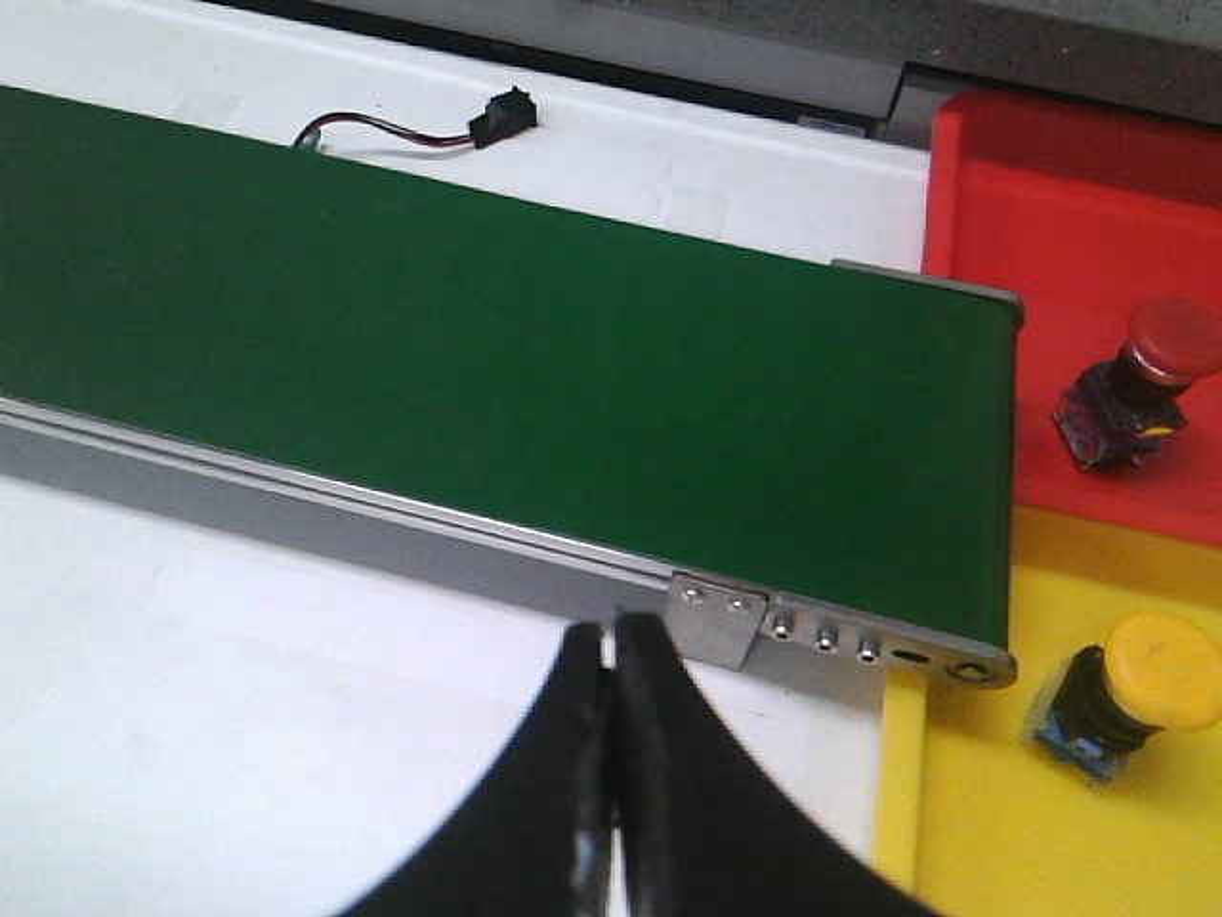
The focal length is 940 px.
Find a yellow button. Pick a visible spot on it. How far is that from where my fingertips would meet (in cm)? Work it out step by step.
Where the fingertips would meet: at (628, 694), depth ≈ 11.7 cm
Yellow button: at (1159, 660), depth ≈ 29.6 cm
Forward = object depth - fingertip depth = 29.6 - 11.7 = 17.9 cm
Right of the fingertips ≈ 17.0 cm
Down from the fingertips ≈ 3.8 cm
Distance = √(forward² + right² + down²) = √(17.9² + 17.0² + 3.8²) = 25.0 cm
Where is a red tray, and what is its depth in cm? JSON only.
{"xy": [1079, 209], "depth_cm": 51.3}
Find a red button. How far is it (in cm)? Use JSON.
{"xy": [1173, 333], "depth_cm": 36.2}
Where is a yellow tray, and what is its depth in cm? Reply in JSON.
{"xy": [990, 830], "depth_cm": 33.6}
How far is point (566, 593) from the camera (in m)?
0.383
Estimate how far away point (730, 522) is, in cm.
32.3
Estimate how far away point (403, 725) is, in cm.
35.1
